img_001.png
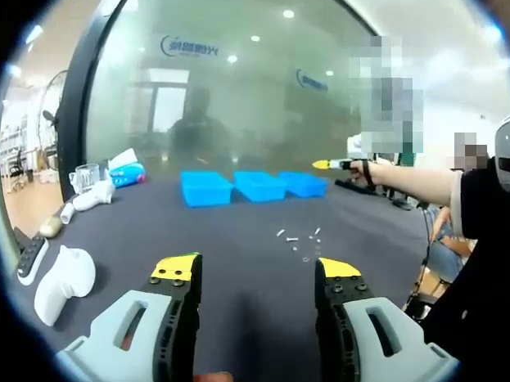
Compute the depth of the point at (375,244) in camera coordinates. It's about 29.4cm away.
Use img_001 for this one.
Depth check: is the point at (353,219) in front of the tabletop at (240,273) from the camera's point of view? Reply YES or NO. NO
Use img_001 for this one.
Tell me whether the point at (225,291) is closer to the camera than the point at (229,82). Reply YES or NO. YES
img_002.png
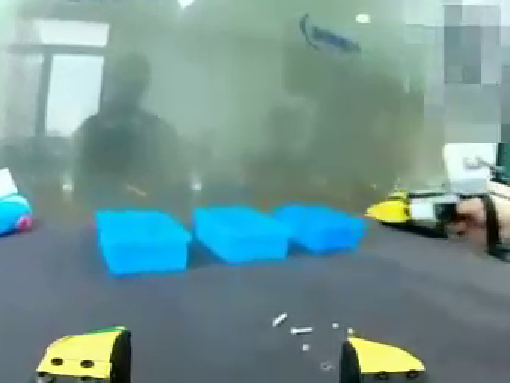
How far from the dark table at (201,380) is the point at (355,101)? I get 90.4cm.
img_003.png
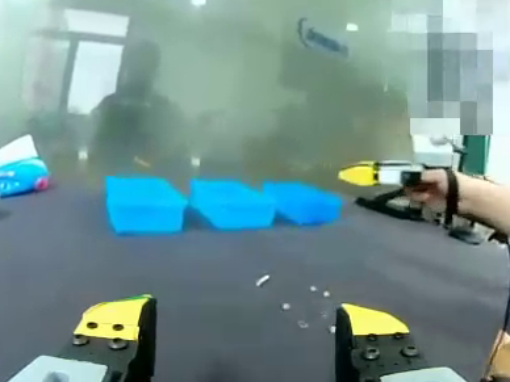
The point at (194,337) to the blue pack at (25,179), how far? approx 47.2cm
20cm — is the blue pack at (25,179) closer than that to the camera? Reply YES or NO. NO
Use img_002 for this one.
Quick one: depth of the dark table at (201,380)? I'd say 21.7cm.
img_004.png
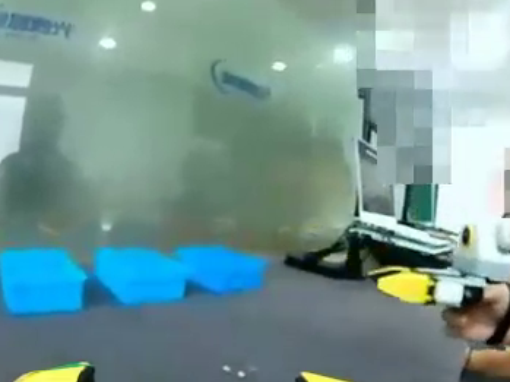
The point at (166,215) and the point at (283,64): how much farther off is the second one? The point at (283,64) sits 28.6cm further back.
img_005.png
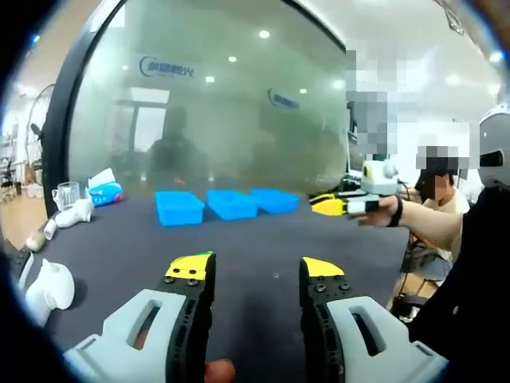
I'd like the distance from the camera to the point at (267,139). It's 83.3cm away.
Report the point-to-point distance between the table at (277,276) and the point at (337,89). Best guess: 143.4cm.
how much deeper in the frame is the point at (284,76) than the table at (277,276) Something like 57.2cm.
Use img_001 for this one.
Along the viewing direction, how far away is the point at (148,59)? Looks like 41.4cm.
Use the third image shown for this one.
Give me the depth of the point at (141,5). Somewhere near 52.0cm.
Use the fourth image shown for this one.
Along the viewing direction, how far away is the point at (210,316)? The point at (210,316) sits about 42.0cm away.
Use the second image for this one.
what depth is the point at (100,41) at That's 55.8cm.
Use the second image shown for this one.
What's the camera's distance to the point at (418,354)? Estimated at 25.6cm.
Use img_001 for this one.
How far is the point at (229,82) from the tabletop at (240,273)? Close to 66.5cm.
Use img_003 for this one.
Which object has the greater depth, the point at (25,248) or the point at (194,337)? The point at (25,248) is more distant.
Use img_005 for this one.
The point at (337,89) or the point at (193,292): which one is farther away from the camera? The point at (337,89) is farther.
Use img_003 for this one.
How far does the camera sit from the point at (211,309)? Roughly 25.1cm.
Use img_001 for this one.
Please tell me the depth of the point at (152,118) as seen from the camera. Around 51.4cm.
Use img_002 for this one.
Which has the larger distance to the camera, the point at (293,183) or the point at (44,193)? Farther: the point at (293,183)
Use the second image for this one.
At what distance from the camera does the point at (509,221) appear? Approximately 32.7cm.
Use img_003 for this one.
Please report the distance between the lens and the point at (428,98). It's 101.3cm away.
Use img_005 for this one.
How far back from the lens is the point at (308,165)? Looks like 105.8cm.
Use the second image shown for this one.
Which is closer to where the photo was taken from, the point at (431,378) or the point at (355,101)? I'd say the point at (431,378).
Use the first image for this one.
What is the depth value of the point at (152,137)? 54.0cm or so.
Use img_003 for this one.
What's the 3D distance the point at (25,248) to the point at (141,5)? They're about 58.1cm apart.
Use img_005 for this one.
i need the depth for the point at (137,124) About 47.4cm.
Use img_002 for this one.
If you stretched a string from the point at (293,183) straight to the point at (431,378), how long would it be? 67.7cm
